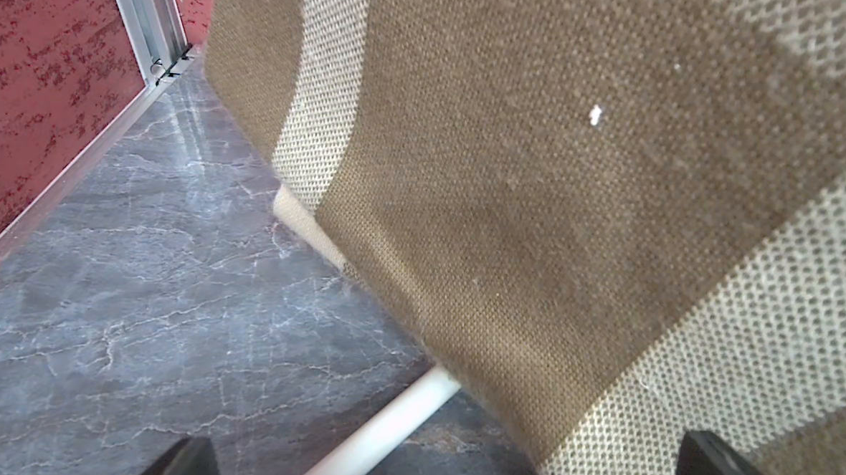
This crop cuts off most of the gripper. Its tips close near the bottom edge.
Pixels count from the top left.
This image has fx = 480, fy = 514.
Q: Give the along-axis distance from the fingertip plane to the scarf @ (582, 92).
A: 41 mm
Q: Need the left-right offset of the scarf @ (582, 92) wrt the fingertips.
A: right 30 mm
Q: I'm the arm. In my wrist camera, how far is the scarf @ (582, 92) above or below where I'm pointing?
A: up 57 mm
